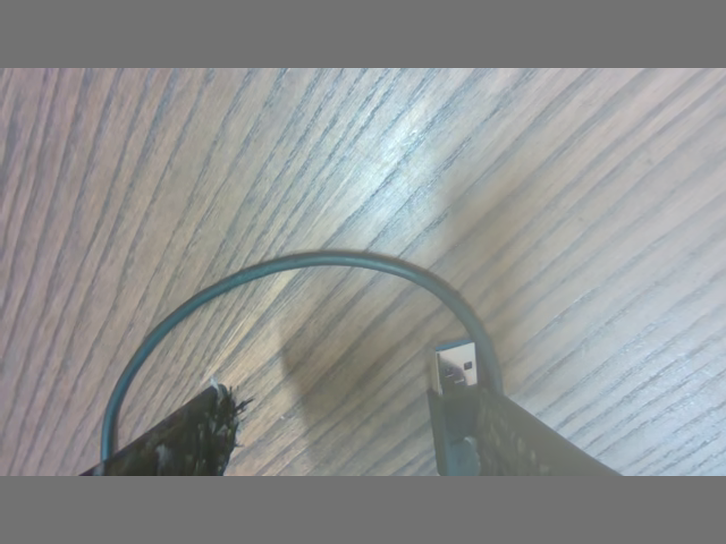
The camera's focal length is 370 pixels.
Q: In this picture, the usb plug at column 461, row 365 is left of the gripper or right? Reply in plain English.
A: Right for the usb plug at column 461, row 365.
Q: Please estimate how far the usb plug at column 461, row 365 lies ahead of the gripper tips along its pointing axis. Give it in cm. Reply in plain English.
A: 1.0 centimeters along the approach axis.
